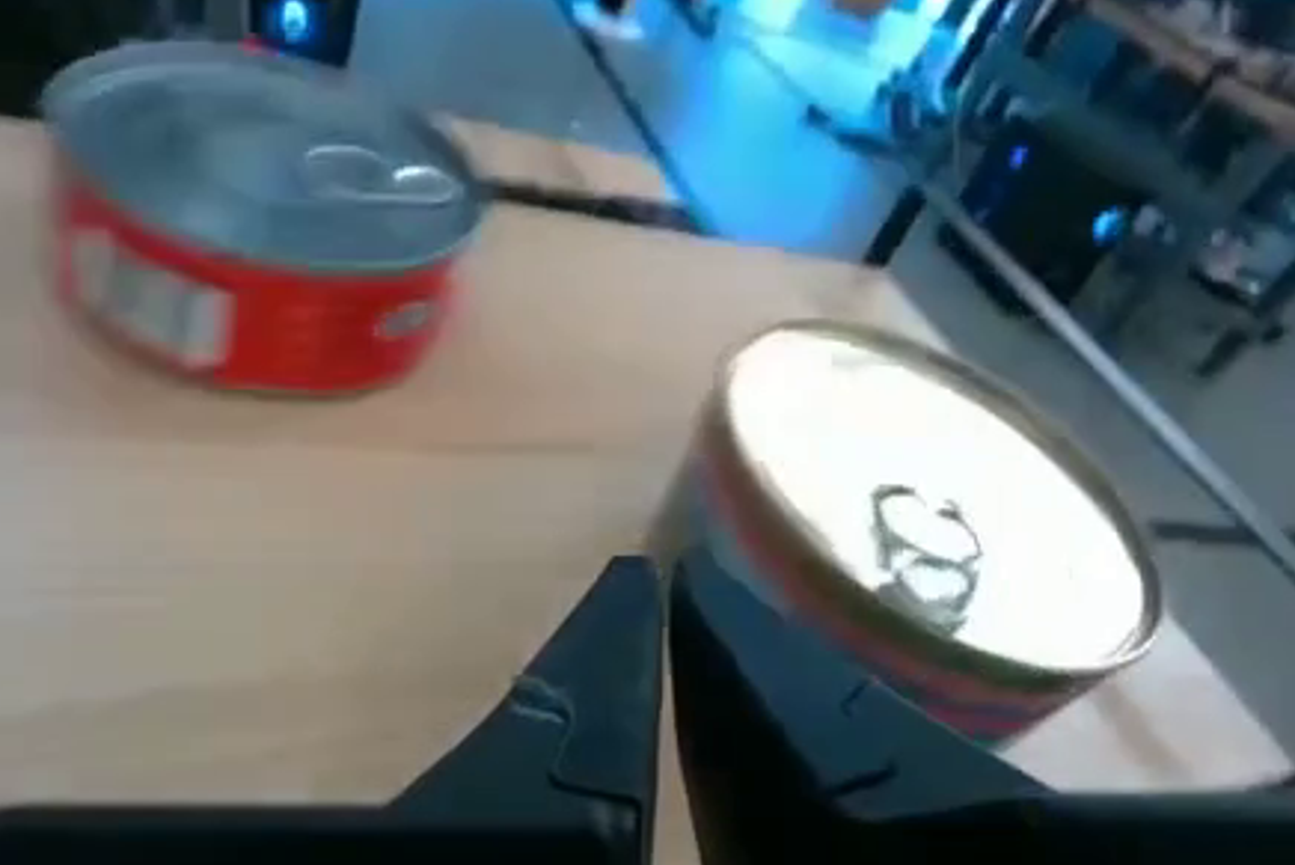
Prompt: What's the depth to the gold-lidded can at x=925, y=557 in inches?
Response: 6.1 inches.

Prompt: Depth to the red-walled can at x=253, y=254, please. Use inches.
Response: 6.5 inches.

Prompt: The red-walled can at x=253, y=254 width in inches?
Response: 2.8 inches.

Prompt: What's the length of the vector from the gold-lidded can at x=925, y=557 to the red-walled can at x=253, y=254 in inches?
Response: 4.8 inches.

